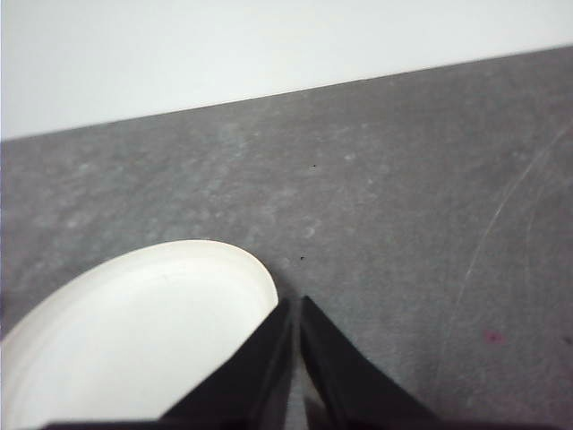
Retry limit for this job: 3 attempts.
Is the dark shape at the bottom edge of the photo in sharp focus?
No, the dark shape at the bottom edge is blurry.

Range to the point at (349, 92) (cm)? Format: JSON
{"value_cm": 64.5}

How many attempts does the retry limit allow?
The retry limit allows 3 attempts.

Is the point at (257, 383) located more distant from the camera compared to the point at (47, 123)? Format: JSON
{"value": false}

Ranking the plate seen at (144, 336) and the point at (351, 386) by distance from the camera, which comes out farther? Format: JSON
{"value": "plate seen at (144, 336)"}

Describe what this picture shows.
A round, pale plate sits on a dark, scuffed surface, with a blurry dark shape, likely the gripper, at the bottom edge.

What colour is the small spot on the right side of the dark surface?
The small spot is reddish pink.

